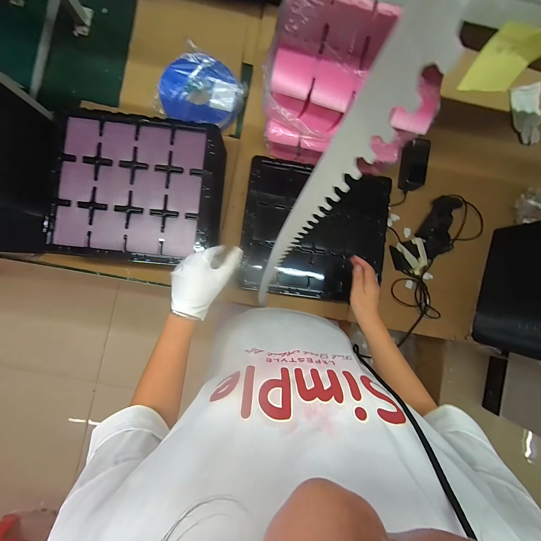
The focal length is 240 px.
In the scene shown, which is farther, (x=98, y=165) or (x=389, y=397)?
(x=98, y=165)

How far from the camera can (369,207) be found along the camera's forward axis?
614 millimetres

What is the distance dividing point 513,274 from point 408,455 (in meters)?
0.739

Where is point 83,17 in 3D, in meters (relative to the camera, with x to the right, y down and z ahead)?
(-0.515, -0.695, 0.652)

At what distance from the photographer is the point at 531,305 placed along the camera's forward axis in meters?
0.611

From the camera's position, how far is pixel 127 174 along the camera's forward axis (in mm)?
550

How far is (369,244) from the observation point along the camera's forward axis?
2.021 ft

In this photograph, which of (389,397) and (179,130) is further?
(179,130)

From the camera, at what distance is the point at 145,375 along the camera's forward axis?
0.396 meters

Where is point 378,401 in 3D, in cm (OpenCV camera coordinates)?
(11.5, 13.9, 25.3)

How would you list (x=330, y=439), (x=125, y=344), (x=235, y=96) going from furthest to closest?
(x=125, y=344), (x=235, y=96), (x=330, y=439)

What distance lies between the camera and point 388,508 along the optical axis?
0.585ft

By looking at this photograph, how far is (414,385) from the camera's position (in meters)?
0.421

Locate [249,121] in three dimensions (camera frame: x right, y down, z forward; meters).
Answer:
(-0.059, -0.432, 0.688)

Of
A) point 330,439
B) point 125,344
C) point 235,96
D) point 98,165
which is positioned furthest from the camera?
point 125,344

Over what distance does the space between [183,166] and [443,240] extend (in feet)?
2.342

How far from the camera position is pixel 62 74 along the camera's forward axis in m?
0.658

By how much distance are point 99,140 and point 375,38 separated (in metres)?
0.615

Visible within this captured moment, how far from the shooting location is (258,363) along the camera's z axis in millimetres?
304

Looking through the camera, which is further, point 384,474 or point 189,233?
point 189,233

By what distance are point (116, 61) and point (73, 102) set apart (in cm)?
17.2

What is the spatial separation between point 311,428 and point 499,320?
821 millimetres

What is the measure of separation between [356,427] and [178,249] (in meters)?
0.486
